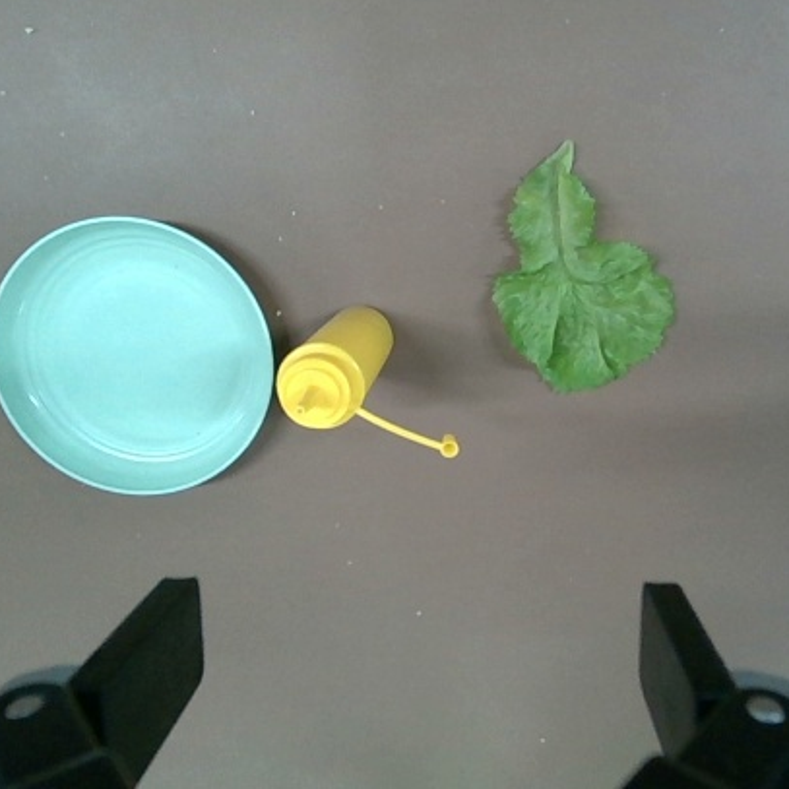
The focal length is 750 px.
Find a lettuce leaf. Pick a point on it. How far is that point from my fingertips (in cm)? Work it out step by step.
Where the fingertips would meet: at (428, 600), depth ≈ 16.4 cm
Lettuce leaf: at (580, 284), depth ≈ 52.1 cm
Ahead = object depth - fingertip depth = 52.1 - 16.4 = 35.7 cm
Right of the fingertips ≈ 8.2 cm
Down from the fingertips ≈ -9.0 cm
Straight-line distance = sqrt(ahead^2 + right^2 + down^2) = sqrt(35.7^2 + 8.2^2 + (-9.0)^2) = 37.7 cm
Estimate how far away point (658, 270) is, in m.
0.53
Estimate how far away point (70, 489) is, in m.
0.56
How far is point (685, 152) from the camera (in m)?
0.52
